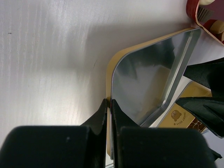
- The bear label near (176, 115): how wide? Use a full sentence.
- Side to side, the width of the bear label near (176, 115) is about 20 millimetres.
- What's farther from the viewpoint: the bear label near (176, 115) or the red tray near (193, 10)? Use a full sentence.
- Between the red tray near (193, 10) and the bear label near (176, 115), the one that lies farther from the camera is the bear label.
- Distance of the red tray near (193, 10) relative to the bear label near (176, 115)? Use a full sentence.
- The bear label near (176, 115) and the red tray near (193, 10) are 242 millimetres apart.
